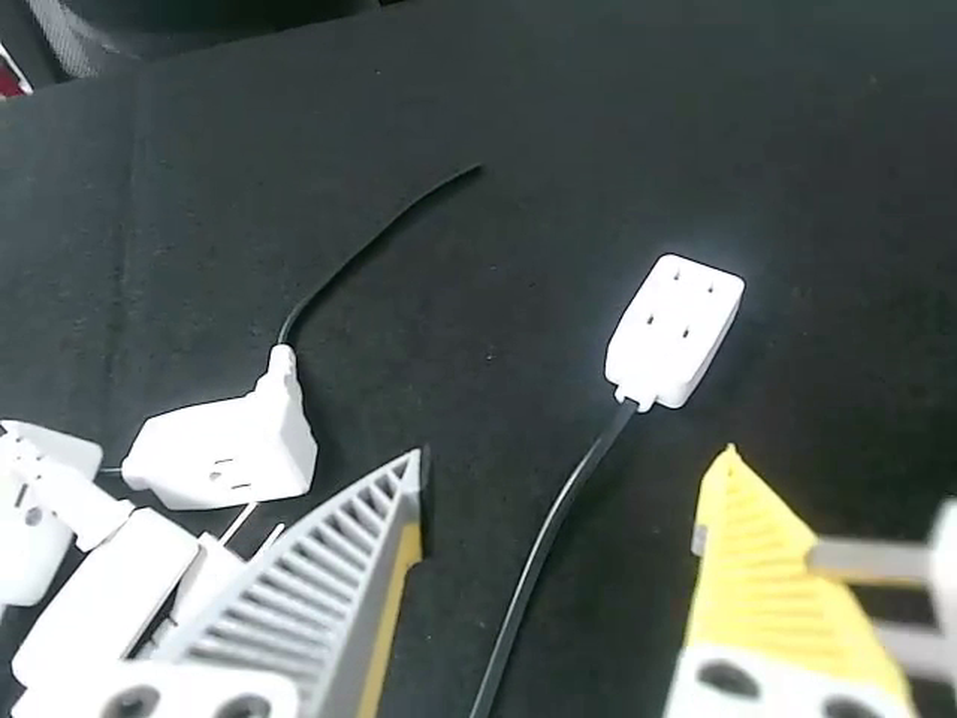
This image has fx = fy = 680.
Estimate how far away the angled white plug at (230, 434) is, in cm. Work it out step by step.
Real size: about 5.9 cm
Edges: (123, 461), (306, 416)
Apparent size = sqrt((306 - 123)^2 + (461 - 416)^2) = 188 px
Distance from the camera = focal length * real size / apparent size = 680 * 5.9 / 188 = 21.3 cm
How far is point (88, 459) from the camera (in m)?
0.212
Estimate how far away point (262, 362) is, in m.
0.269
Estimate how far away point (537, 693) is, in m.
0.190
